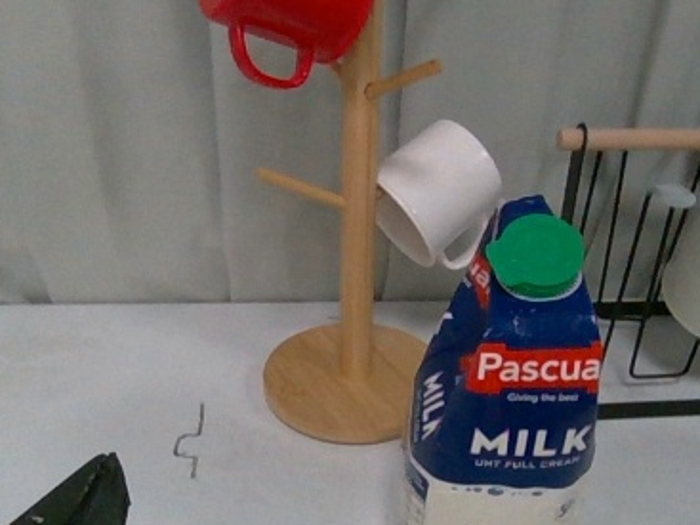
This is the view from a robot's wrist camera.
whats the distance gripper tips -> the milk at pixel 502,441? Approximately 193 millimetres
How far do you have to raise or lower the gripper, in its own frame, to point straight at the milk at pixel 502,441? Down: 119 millimetres
